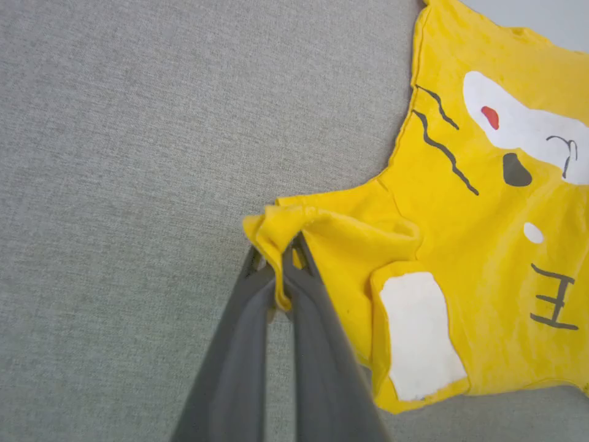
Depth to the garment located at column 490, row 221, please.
23.2 centimeters

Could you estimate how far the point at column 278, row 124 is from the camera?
18.0 centimeters

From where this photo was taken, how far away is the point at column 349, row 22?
23.1 centimeters

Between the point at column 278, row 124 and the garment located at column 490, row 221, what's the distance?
17.5 centimeters

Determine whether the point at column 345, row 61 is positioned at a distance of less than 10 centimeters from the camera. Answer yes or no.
no

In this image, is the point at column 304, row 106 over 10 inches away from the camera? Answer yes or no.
no

